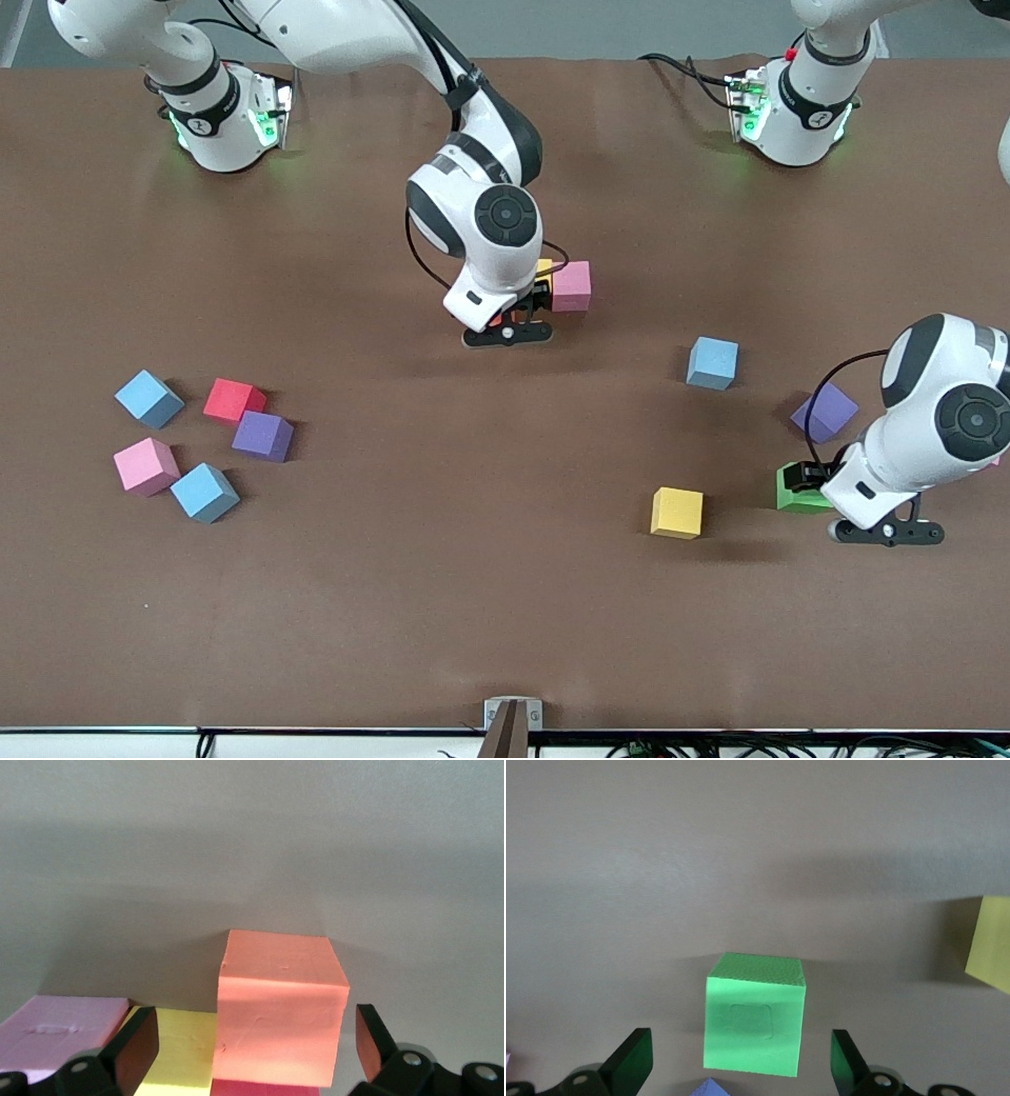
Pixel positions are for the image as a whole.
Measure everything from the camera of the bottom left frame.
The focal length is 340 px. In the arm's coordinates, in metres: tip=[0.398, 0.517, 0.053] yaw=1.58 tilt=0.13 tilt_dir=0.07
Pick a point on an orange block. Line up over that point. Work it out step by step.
Orange block: pixel (280, 1005)
Spot straight below the gripper: (257, 1011)
Offset right in the picture: about 0.011 m
Offset up in the picture: about 0.009 m
Picture right, in the arm's axes = (cos(yaw), sin(yaw)) = (cos(1.58), sin(1.58)) = (-0.009, 1.000)
Picture up, in the arm's axes = (-sin(yaw), cos(yaw)) = (-1.000, -0.009)
Move = offset right * picture right + offset up * picture up = 0.011 * (-0.009, 1.000) + 0.009 * (-1.000, -0.009) = (-0.009, 0.011) m
New position = tip + move = (0.398, 0.517) + (-0.009, 0.011) = (0.389, 0.528) m
Distance to move = sqrt((-0.009)^2 + 0.011^2) = 0.014 m
Lined up to begin with (within 0.02 m)? 0.014 < 0.02, so yes
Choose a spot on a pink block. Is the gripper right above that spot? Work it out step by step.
Pink block: pixel (65, 1027)
Spot straight below the gripper: (257, 1011)
Offset right in the picture: about -0.112 m
Offset up in the picture: about -0.024 m
Picture right, in the arm's axes = (cos(yaw), sin(yaw)) = (cos(1.58), sin(1.58)) = (-0.009, 1.000)
Picture up, in the arm's axes = (-sin(yaw), cos(yaw)) = (-1.000, -0.009)
Move = offset right * picture right + offset up * picture up = -0.112 * (-0.009, 1.000) + (-0.024) * (-1.000, -0.009) = (0.025, -0.112) m
New position = tip + move = (0.398, 0.517) + (0.025, -0.112) = (0.423, 0.405) m
Distance to move = sqrt(0.025^2 + (-0.112)^2) = 0.115 m
Lined up (within 0.02 m)? 0.115 >= 0.02, so no
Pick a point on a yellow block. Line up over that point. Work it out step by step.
Yellow block: pixel (178, 1047)
Spot straight below the gripper: (257, 1011)
Offset right in the picture: about -0.046 m
Offset up in the picture: about -0.034 m
Picture right, in the arm's axes = (cos(yaw), sin(yaw)) = (cos(1.58), sin(1.58)) = (-0.009, 1.000)
Picture up, in the arm's axes = (-sin(yaw), cos(yaw)) = (-1.000, -0.009)
Move = offset right * picture right + offset up * picture up = -0.046 * (-0.009, 1.000) + (-0.034) * (-1.000, -0.009) = (0.034, -0.046) m
New position = tip + move = (0.398, 0.517) + (0.034, -0.046) = (0.432, 0.471) m
Distance to move = sqrt(0.034^2 + (-0.046)^2) = 0.057 m
Lined up to begin with (within 0.02 m)? 0.057 >= 0.02, so no
